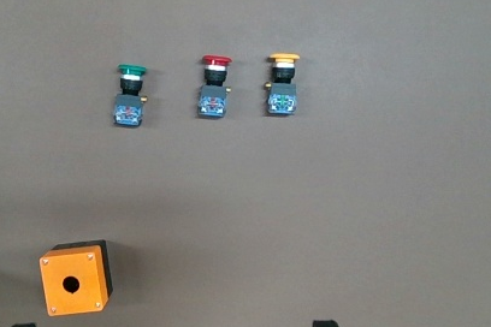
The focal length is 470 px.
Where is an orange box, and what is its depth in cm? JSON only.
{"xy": [76, 267], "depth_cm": 58.9}
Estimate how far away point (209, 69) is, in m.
0.598
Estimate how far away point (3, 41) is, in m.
0.624
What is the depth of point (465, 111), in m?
0.624
